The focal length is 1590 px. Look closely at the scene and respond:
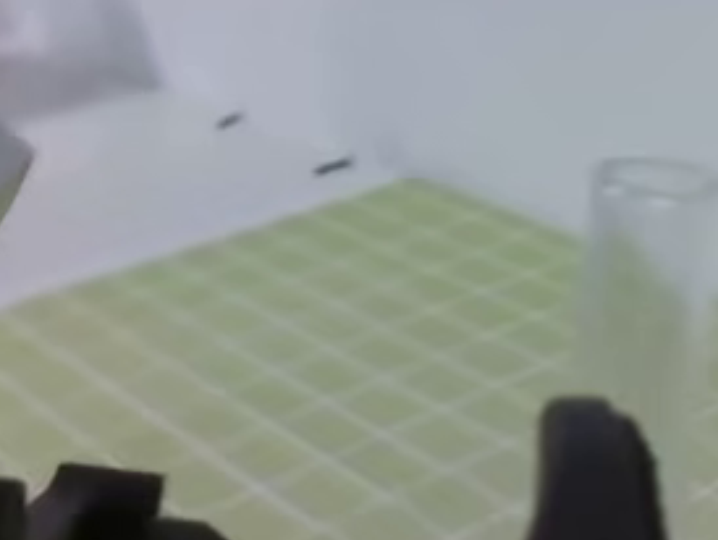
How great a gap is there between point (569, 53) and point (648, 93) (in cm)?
6.8

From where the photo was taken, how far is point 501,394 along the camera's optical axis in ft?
2.812

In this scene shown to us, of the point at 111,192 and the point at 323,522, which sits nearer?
the point at 323,522

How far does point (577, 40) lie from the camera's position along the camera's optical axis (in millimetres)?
1006

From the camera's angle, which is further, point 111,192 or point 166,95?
point 166,95

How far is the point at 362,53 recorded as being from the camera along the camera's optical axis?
1.184m

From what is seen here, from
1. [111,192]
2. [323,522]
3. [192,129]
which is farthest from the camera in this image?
[192,129]

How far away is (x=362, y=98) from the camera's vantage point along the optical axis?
120.0 cm

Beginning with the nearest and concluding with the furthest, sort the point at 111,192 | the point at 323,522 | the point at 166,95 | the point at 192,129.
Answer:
1. the point at 323,522
2. the point at 111,192
3. the point at 192,129
4. the point at 166,95

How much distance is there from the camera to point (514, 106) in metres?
1.072

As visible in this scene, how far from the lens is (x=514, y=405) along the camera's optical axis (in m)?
0.844

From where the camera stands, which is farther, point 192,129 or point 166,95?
point 166,95

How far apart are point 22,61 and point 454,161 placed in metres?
0.523

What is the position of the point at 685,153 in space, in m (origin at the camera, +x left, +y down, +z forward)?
(-0.198, -0.071, 0.964)

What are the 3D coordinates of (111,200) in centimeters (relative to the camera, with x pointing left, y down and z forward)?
(17.8, -5.0, 114.1)

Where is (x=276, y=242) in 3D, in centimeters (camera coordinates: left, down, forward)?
(5.5, -1.8, 105.4)

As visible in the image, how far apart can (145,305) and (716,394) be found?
1.120 ft

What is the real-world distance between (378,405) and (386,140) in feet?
1.276

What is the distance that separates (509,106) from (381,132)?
0.149 meters

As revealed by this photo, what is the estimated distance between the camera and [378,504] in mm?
756

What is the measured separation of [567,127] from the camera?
103.7 centimetres

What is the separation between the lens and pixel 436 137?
3.759 feet

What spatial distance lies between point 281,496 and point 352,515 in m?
0.037
